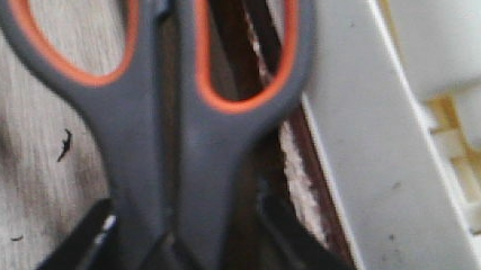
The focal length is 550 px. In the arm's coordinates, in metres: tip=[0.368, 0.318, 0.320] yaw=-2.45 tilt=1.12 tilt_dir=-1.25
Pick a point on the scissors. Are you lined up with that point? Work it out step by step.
Scissors: pixel (139, 239)
Where the gripper would land if lowered vertically: (200, 236)
Offset right in the picture ~ -0.016 m
Offset up in the picture ~ -0.005 m
Picture right, in the arm's axes = (cos(yaw), sin(yaw)) = (cos(-2.45), sin(-2.45)) = (-0.770, -0.638)
Picture up, in the arm's axes = (-sin(yaw), cos(yaw)) = (0.638, -0.770)
Move = offset right * picture right + offset up * picture up = -0.016 * (-0.770, -0.638) + (-0.005) * (0.638, -0.770) = (0.009, 0.014) m
New position = tip + move = (0.368, 0.318) + (0.009, 0.014) = (0.377, 0.332) m
Length of the move = sqrt(0.009**2 + 0.014**2) = 0.017 m
Lined up (within 0.02 m)? 0.017 < 0.02, so yes
